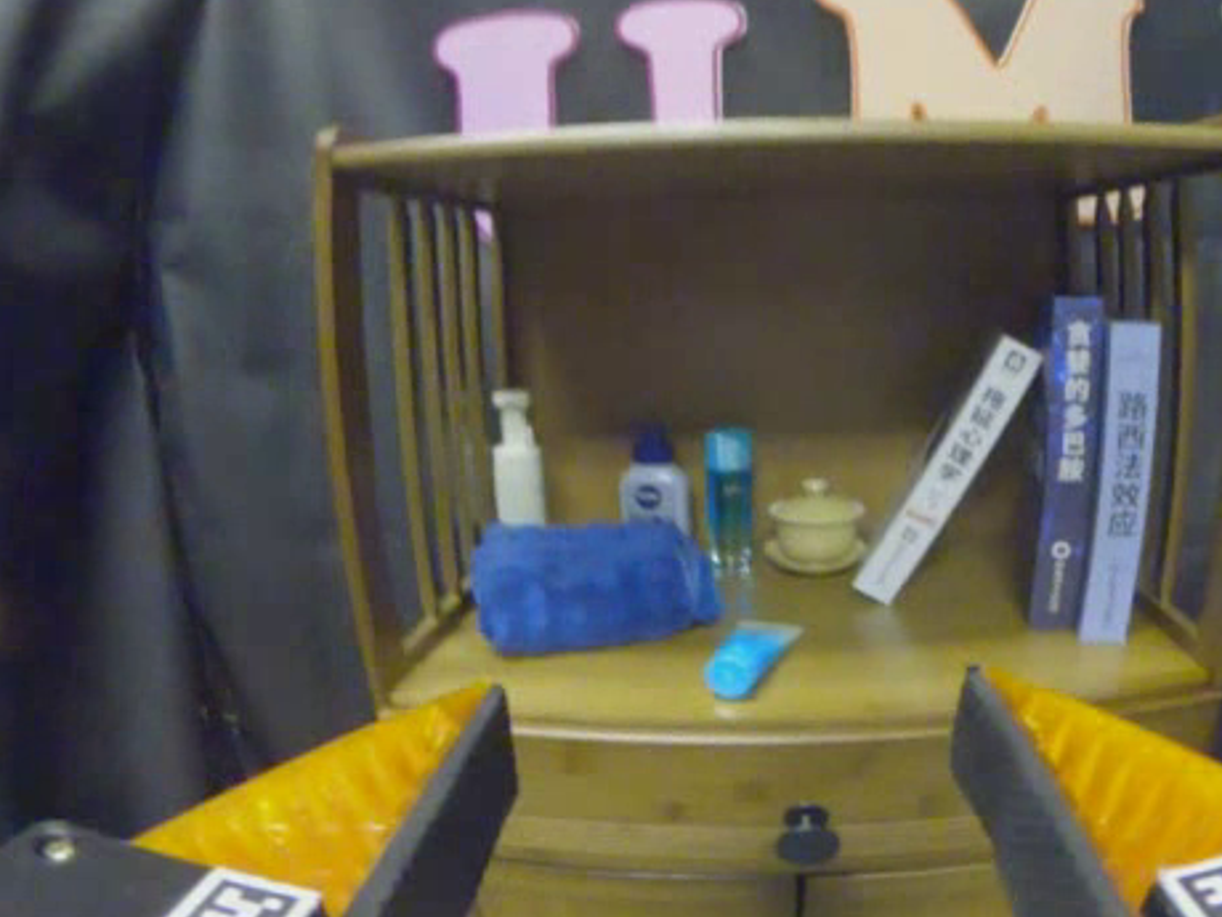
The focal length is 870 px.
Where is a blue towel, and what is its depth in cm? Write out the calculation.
Pixel: (577, 583)
Opposite edges: (474, 590), (716, 585)
Size in the image = √((716 − 474)² + (590 − 585)²) = 242 px
Real size ≈ 17.5 cm
Distance = focal length × real size / size in the image = 870 × 17.5 / 242 = 62.9 cm
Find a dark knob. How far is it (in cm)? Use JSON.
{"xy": [803, 849], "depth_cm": 46.2}
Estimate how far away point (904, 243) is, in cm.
80.8
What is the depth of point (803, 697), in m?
0.514
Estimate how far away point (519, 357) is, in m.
0.826
